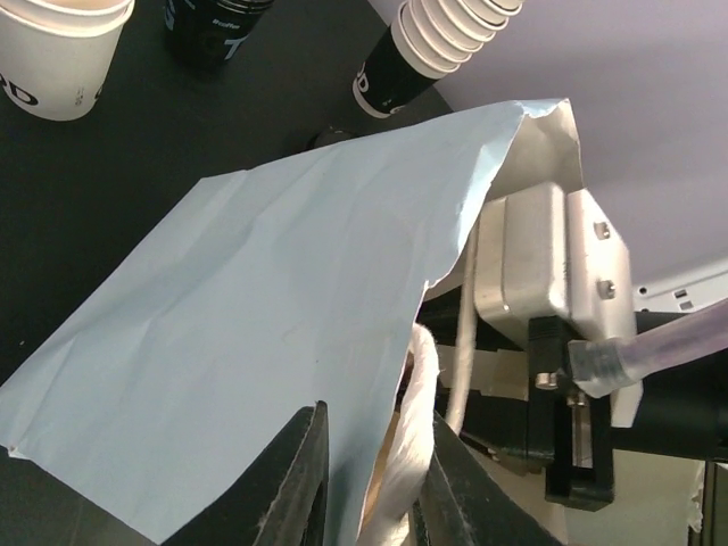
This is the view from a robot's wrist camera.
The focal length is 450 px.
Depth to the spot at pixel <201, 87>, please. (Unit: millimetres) 421 mm.
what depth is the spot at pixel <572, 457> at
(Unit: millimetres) 156 mm.
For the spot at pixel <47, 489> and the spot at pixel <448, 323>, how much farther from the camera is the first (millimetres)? 69 mm.
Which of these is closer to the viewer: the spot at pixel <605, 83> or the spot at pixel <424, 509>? The spot at pixel <424, 509>.
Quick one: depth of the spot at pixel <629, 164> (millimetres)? 620 mm.
